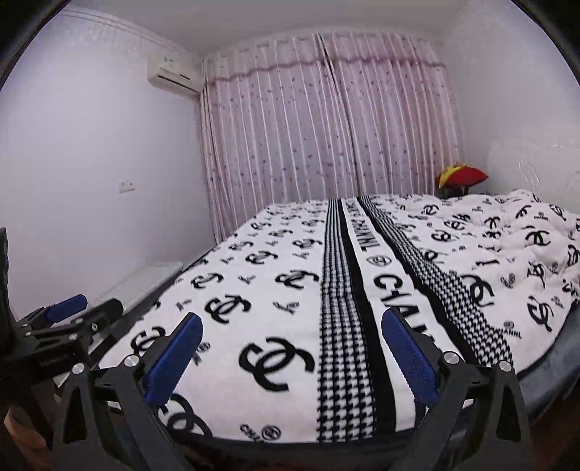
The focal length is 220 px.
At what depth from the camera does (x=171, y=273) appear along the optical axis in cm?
126.6

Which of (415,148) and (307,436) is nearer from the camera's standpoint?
(307,436)

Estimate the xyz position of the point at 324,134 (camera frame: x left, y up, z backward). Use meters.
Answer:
(-0.353, 1.255, -2.139)

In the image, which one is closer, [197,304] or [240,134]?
[197,304]

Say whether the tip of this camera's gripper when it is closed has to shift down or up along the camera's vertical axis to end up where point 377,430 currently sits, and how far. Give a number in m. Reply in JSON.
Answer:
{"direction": "down", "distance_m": 0.153}

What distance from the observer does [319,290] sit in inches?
17.77

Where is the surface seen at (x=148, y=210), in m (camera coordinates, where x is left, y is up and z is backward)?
(1.206, 0.349, -1.581)

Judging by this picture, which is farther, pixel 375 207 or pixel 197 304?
pixel 375 207

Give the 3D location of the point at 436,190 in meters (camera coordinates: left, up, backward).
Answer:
(-1.620, 0.682, -2.051)

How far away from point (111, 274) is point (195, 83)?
2207 millimetres

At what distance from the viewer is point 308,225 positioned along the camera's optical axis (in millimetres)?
1000

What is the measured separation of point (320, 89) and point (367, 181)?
1170 mm

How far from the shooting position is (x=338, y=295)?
423mm

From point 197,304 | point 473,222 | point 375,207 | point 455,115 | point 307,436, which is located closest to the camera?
point 307,436

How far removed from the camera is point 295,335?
1.071ft

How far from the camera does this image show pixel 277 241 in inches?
32.72

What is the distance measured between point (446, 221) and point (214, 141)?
8.175 feet

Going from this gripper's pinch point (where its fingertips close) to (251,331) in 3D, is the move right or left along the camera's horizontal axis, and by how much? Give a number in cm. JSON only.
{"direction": "left", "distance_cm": 6.7}

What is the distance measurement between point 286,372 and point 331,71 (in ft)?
8.92

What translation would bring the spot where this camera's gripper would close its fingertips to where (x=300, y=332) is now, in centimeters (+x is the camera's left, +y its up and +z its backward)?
(-1.2, -9.0, -20.3)

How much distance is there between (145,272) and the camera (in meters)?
1.28

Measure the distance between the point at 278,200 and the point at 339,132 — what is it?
3.377 ft

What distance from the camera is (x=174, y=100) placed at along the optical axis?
68.00 inches

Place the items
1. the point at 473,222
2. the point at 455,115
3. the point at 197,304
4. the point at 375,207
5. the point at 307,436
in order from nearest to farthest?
the point at 307,436 → the point at 197,304 → the point at 473,222 → the point at 375,207 → the point at 455,115

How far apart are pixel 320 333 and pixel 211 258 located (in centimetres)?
52.7

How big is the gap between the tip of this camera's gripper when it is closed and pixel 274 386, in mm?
178

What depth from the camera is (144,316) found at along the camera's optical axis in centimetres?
40.8
